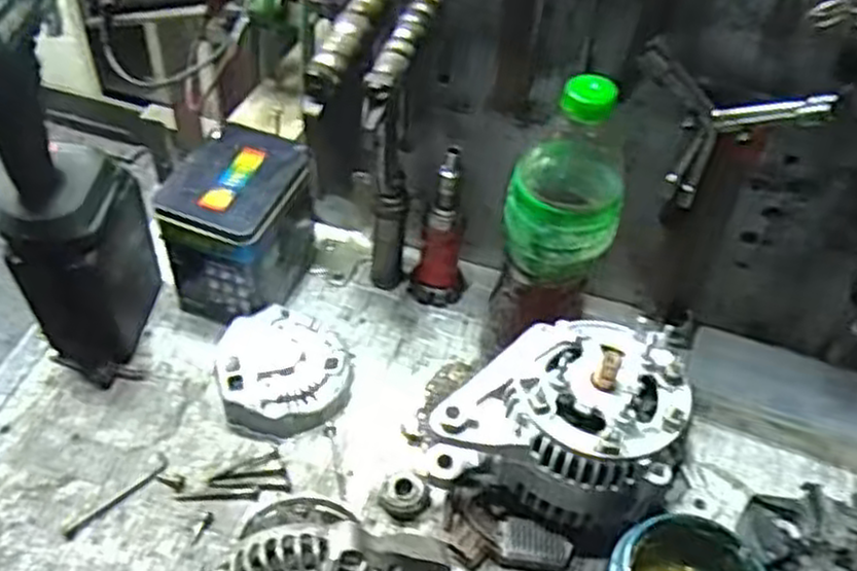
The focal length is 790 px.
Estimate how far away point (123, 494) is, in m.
0.600
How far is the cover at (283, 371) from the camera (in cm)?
66.5
